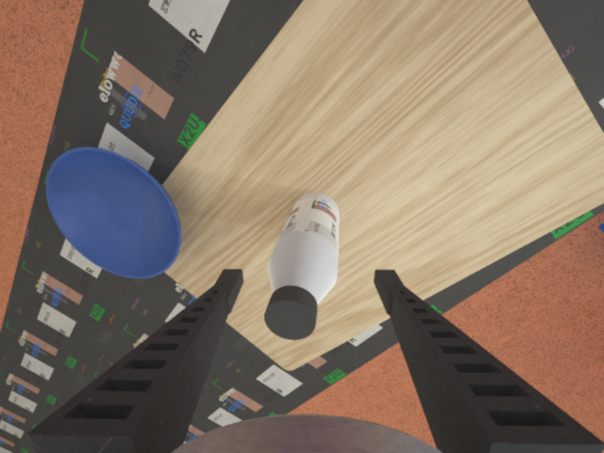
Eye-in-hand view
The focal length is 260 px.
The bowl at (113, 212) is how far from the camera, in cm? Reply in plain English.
Measured from the camera, the bowl at (113, 212) is 32.4 centimetres away.
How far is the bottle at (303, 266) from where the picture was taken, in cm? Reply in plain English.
Relative to the camera, the bottle at (303, 266) sits at a depth of 16.6 centimetres.
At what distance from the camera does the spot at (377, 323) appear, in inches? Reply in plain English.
From the lens, the spot at (377, 323) is about 13.5 inches away.
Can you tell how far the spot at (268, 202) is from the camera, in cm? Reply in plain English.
Along the camera's viewing axis, the spot at (268, 202) is 29.3 centimetres out.
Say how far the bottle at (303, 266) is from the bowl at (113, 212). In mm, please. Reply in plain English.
The straight-line distance between the bottle at (303, 266) and the bowl at (113, 212) is 288 millimetres.
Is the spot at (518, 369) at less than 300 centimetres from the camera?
yes
